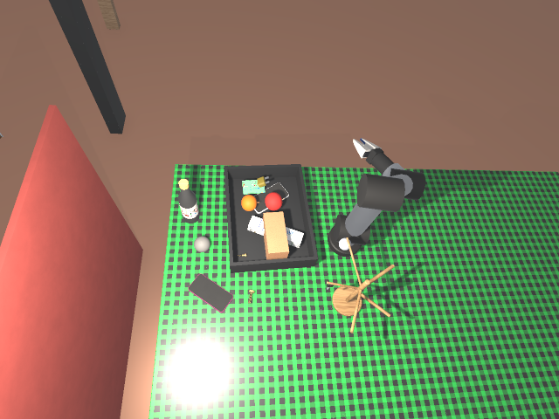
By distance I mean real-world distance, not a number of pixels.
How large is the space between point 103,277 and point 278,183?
2.854 ft

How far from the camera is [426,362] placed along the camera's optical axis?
115.6cm

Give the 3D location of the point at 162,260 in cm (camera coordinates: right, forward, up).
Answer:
(-72.6, 217.6, -31.6)

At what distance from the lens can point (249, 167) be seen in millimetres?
1358

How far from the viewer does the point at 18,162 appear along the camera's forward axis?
238.9 centimetres

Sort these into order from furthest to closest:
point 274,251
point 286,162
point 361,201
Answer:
point 286,162
point 274,251
point 361,201

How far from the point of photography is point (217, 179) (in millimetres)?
1404

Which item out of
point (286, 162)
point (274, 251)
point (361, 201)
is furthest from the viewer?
point (286, 162)

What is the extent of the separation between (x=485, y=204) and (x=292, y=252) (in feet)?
2.850

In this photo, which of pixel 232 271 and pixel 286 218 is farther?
pixel 286 218

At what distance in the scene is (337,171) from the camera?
4.884 ft

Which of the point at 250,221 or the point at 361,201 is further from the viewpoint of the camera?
the point at 250,221

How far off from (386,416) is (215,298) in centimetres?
64.0

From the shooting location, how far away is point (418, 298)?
1.260m

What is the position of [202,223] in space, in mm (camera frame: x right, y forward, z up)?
(-287, 1306, -50)

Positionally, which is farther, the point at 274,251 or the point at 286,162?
the point at 286,162

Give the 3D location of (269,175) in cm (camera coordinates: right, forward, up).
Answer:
(-4.0, 142.0, 13.6)

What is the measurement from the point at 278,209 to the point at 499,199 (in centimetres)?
96.9

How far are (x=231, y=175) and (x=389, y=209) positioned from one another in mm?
656

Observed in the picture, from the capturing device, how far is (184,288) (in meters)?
1.184

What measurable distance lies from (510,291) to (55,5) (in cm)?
241.4

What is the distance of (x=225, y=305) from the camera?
116.3 cm

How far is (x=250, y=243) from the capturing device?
50.55 inches
